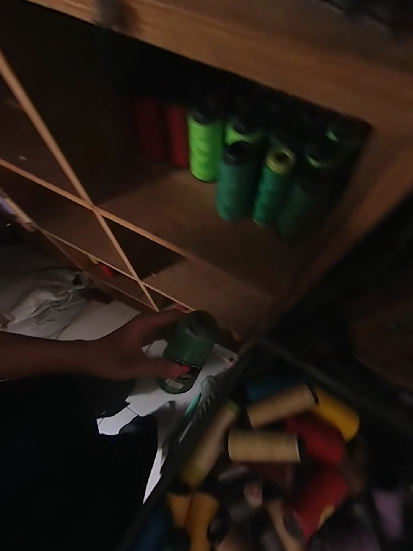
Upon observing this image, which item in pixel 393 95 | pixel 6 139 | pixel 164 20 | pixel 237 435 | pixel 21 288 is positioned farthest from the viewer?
pixel 21 288

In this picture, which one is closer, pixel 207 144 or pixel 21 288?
pixel 207 144

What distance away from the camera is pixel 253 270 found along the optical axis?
51.9 centimetres

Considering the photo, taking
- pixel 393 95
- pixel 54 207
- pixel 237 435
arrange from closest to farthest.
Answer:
pixel 393 95 → pixel 237 435 → pixel 54 207

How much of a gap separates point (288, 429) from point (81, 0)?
1.646ft

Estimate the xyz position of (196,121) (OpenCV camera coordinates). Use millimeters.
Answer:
(-13, -197, 357)

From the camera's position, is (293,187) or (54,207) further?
(54,207)

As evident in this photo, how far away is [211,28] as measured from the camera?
14.5 centimetres

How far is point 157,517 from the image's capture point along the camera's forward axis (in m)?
0.41

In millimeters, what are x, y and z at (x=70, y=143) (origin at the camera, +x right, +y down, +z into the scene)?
(-277, -269, 571)

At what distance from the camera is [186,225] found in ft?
1.45

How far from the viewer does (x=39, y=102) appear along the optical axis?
447 millimetres

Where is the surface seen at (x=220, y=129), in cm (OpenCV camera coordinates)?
(1.8, -18.3, 35.1)

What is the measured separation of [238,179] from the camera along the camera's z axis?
1.146ft

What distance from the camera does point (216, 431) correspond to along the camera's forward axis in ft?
1.47

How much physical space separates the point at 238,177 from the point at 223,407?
359 millimetres

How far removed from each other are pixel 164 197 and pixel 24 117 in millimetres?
396

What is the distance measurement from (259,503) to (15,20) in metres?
0.71

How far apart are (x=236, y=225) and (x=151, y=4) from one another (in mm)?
322

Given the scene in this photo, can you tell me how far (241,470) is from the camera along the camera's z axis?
0.49 meters

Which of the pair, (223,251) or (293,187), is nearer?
(293,187)

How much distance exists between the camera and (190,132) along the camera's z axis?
377 mm

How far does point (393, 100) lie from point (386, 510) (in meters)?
0.59
